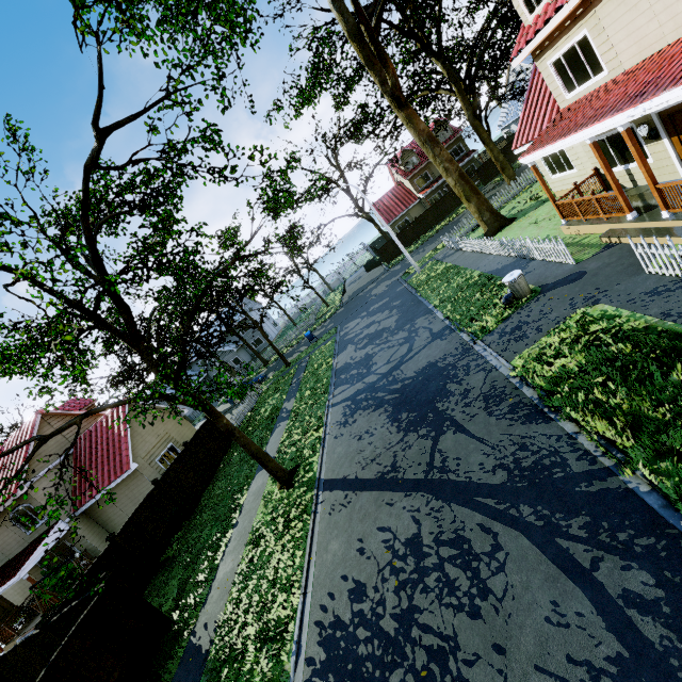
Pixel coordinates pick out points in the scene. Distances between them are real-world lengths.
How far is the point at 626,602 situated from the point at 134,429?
2416 cm

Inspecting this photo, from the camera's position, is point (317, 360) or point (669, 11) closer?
point (669, 11)

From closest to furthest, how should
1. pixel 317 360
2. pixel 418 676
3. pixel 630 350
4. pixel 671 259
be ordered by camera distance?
pixel 418 676, pixel 630 350, pixel 671 259, pixel 317 360

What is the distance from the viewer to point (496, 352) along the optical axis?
10547 mm

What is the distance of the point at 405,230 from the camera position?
4078cm

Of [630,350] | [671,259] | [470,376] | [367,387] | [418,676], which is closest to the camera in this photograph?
[418,676]

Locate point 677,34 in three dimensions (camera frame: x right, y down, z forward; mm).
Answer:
(7784, -7093, 7895)

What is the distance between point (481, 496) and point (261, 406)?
67.2 feet

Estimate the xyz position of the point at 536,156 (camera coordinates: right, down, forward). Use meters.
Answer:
(6.73, -6.36, 11.73)

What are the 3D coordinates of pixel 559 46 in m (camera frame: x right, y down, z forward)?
(6.86, -9.23, 10.69)

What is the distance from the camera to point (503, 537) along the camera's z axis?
5844 millimetres

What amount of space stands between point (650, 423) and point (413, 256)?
98.9 feet

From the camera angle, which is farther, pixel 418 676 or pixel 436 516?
pixel 436 516

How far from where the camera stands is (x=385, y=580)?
6738mm

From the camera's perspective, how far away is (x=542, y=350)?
905cm

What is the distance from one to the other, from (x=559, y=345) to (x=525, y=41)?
10.1 m

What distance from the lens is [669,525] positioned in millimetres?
4523

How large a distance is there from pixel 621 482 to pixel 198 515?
1634 centimetres

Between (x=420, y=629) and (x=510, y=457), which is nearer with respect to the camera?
(x=420, y=629)

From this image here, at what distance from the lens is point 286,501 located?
1166 cm

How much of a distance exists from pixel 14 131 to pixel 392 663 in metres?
14.9

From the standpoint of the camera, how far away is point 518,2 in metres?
10.9

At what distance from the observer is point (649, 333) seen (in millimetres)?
7078
